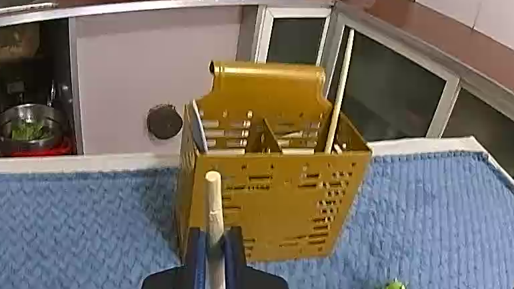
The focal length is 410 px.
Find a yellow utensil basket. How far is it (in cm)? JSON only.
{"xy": [264, 116], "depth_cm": 38.1}
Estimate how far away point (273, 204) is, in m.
0.342
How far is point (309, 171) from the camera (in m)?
0.327
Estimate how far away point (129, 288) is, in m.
0.340
